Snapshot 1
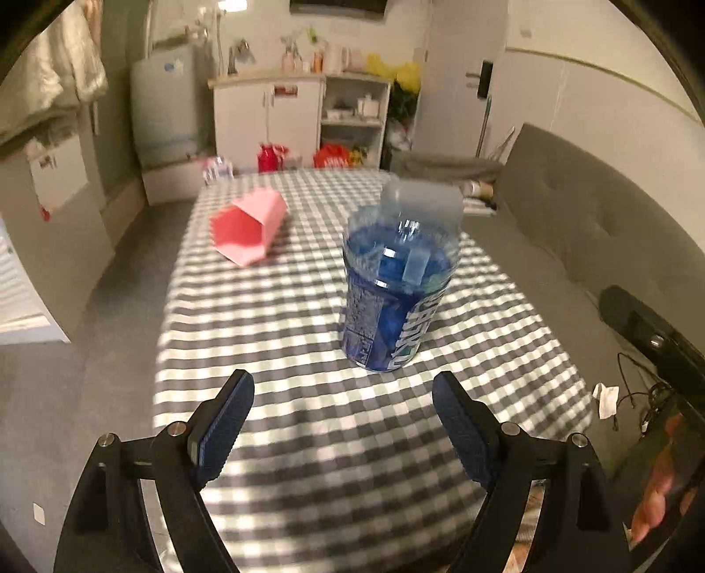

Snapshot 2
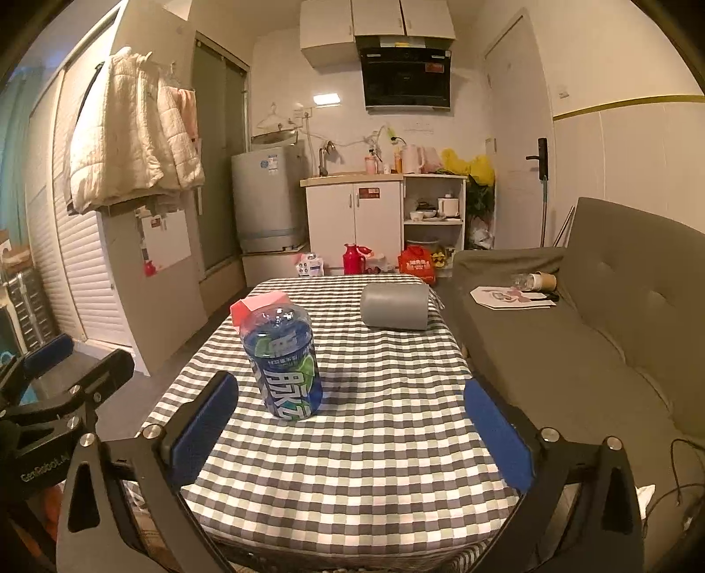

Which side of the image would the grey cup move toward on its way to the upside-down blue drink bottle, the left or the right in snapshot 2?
left
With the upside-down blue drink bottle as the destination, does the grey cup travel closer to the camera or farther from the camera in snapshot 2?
closer
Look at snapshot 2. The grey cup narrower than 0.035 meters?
no
